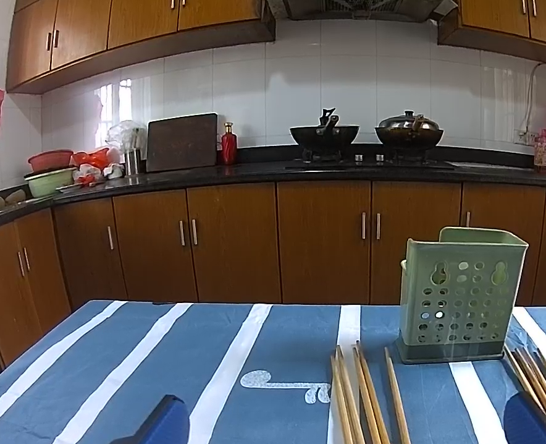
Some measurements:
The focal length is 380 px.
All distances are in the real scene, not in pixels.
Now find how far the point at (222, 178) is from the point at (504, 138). 1560 mm
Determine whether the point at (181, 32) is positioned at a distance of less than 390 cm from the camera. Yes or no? yes
